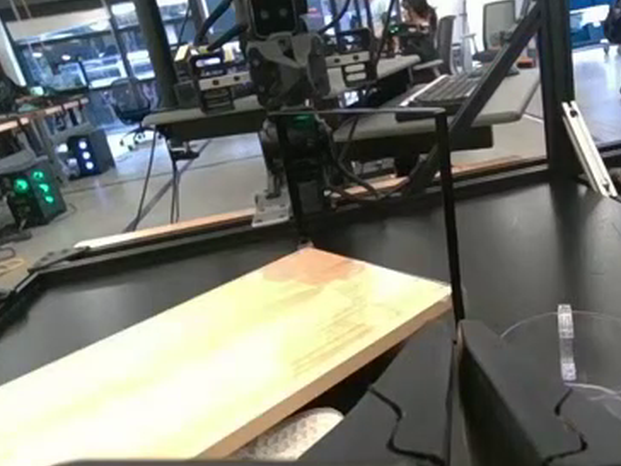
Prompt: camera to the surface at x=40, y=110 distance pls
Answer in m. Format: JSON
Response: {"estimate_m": 4.994}

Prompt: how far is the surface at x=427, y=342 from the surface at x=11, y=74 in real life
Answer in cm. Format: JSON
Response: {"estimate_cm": 570.8}

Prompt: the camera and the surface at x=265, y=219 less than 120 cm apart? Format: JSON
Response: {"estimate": true}

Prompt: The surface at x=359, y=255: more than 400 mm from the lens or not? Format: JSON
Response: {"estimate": true}

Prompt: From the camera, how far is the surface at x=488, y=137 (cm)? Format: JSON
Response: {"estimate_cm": 95.4}

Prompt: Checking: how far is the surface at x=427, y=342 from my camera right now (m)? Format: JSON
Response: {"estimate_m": 0.091}

